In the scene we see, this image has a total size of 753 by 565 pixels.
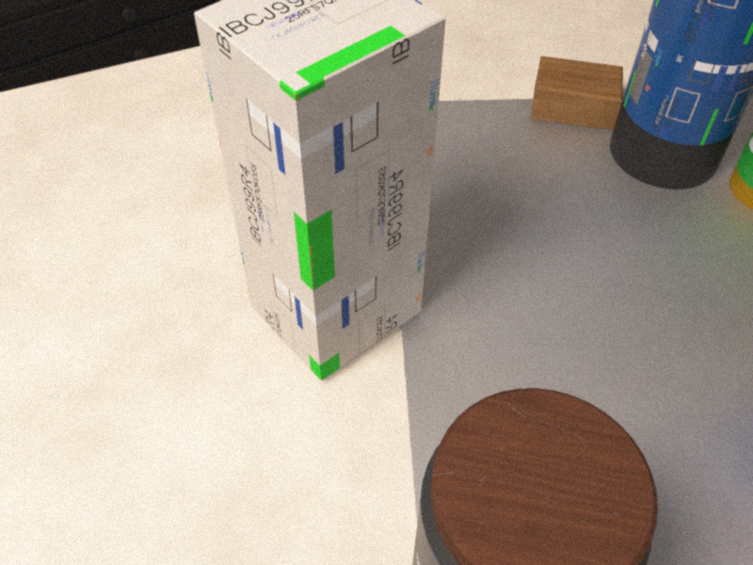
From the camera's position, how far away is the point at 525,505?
26.1cm

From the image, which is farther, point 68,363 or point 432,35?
point 68,363

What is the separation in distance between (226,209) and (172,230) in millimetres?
38

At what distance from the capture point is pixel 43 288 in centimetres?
48.6

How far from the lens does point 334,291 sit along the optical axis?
0.391m

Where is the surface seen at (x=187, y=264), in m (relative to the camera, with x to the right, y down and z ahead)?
(-0.119, -0.012, 0.499)

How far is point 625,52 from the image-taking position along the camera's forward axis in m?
0.641

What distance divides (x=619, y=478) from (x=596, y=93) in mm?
360

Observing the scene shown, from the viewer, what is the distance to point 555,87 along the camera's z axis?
0.562 meters

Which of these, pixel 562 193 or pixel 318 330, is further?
pixel 562 193

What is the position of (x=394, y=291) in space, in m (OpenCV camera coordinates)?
(0.010, 0.005, 0.434)

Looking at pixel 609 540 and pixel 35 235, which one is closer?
pixel 609 540

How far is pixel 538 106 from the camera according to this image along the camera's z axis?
57.2 centimetres

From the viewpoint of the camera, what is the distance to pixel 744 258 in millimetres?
501

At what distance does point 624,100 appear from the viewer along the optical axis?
1.746 feet

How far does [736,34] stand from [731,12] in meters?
0.015

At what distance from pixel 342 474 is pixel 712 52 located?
31.7cm
